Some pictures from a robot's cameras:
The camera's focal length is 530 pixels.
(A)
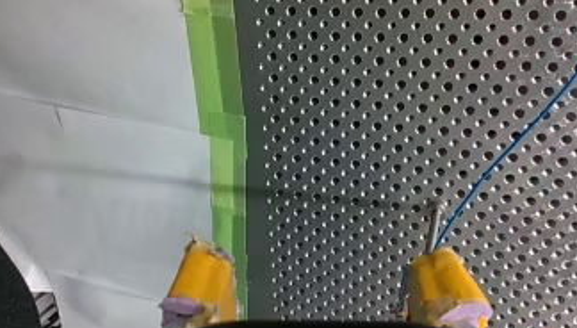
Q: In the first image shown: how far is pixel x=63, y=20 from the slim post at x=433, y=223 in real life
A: 0.424 m.
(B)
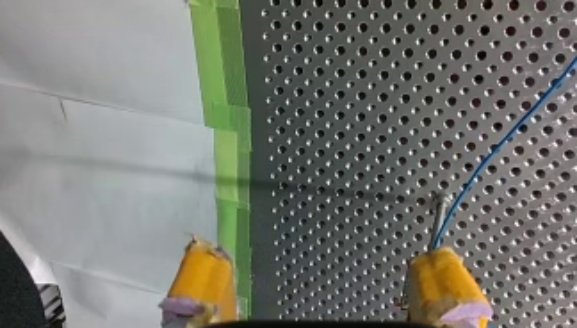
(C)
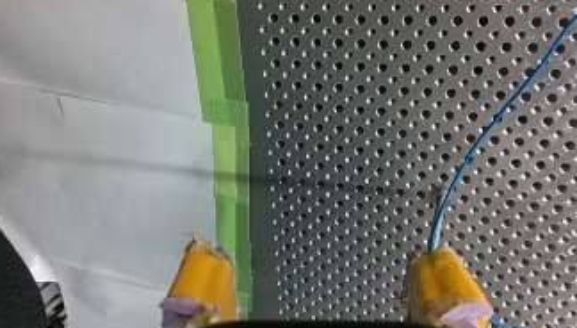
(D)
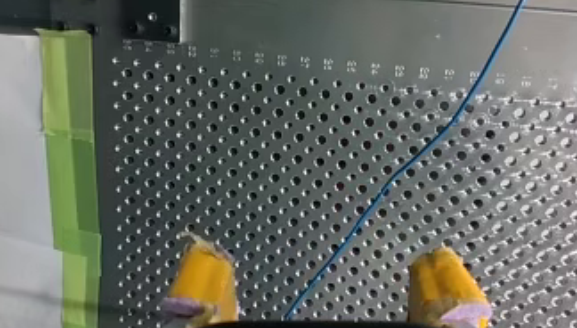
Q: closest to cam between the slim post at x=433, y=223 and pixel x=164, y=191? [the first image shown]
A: The slim post at x=433, y=223.
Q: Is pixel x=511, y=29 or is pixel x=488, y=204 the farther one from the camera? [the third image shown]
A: Pixel x=488, y=204.
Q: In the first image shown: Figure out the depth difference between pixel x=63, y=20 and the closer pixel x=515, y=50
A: 0.137 m.
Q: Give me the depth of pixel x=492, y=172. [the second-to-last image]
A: 0.475 m.
